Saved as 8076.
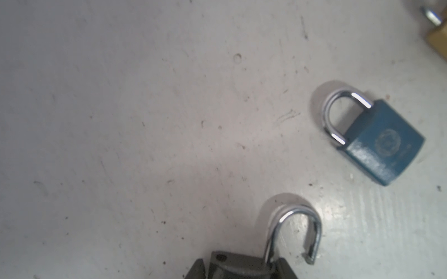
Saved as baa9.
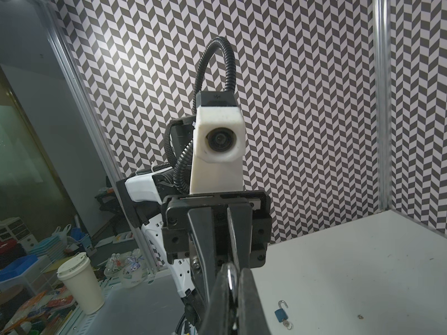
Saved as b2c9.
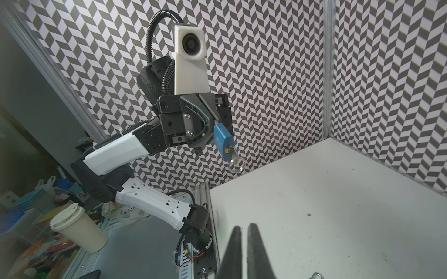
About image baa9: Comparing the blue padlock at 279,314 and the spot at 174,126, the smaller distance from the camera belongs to the spot at 174,126.
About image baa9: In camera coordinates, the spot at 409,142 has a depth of 61.4 cm.
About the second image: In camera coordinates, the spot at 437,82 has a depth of 50.9 cm.
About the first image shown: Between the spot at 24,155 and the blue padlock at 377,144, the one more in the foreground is the blue padlock at 377,144.
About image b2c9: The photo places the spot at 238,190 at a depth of 70.4 cm.
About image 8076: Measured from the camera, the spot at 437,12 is 7.4 cm away.
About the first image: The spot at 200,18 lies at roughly 8.6 cm from the camera.
